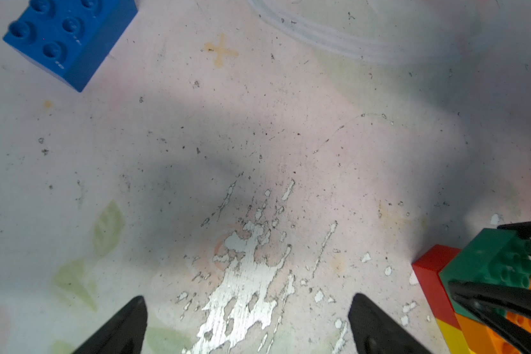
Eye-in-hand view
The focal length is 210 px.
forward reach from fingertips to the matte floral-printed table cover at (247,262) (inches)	1.8
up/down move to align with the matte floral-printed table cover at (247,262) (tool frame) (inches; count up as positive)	-1.2
